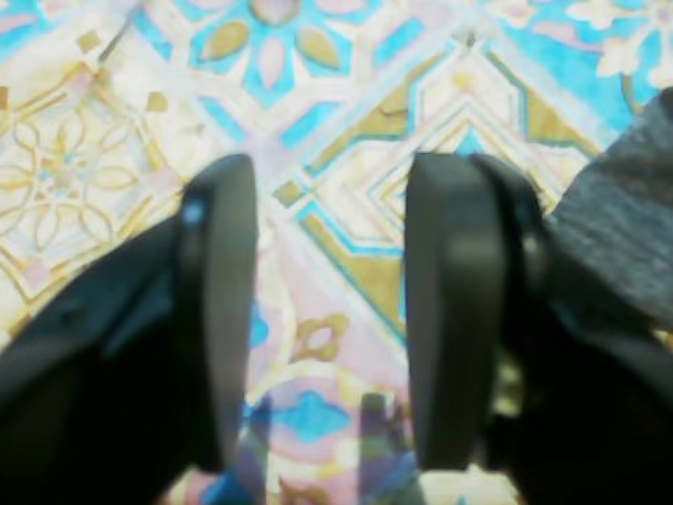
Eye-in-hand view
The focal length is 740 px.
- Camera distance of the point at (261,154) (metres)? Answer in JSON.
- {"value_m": 0.236}
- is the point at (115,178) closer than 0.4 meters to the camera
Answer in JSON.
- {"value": true}
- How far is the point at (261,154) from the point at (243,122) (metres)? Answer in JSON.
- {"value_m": 0.013}
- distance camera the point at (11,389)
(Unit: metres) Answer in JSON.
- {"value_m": 0.071}
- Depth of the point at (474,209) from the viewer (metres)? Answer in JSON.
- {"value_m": 0.093}
